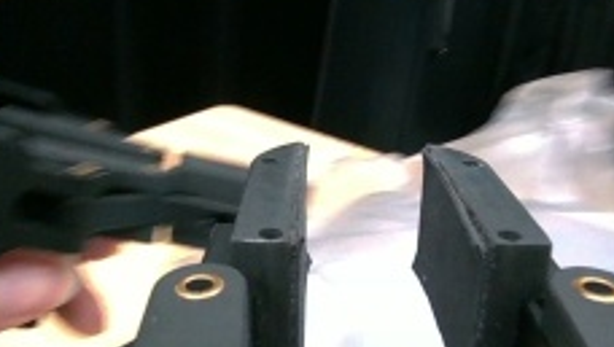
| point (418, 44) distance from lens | 159.5 cm |
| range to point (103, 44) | 147.4 cm |
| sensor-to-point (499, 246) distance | 7.7 cm |
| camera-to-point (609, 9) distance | 185.9 cm |
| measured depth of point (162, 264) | 45.0 cm |
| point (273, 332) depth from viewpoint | 8.0 cm |
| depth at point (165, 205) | 15.2 cm |
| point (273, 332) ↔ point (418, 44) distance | 159.2 cm |
